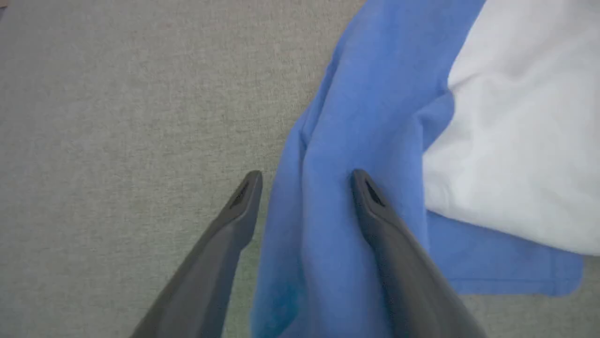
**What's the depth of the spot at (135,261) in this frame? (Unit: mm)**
127

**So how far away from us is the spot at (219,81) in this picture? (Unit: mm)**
147

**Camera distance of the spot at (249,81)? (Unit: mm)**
144

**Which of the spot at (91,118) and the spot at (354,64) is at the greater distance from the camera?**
spot at (91,118)

